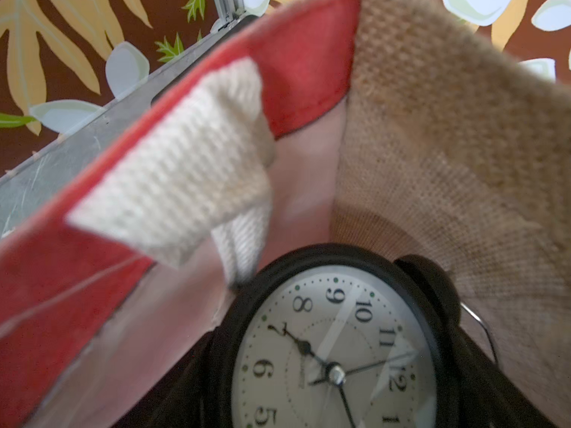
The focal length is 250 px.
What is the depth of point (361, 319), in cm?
8.8
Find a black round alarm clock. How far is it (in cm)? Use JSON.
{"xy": [331, 345], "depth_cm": 8.6}
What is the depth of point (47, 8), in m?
0.296
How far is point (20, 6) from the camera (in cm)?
27.9
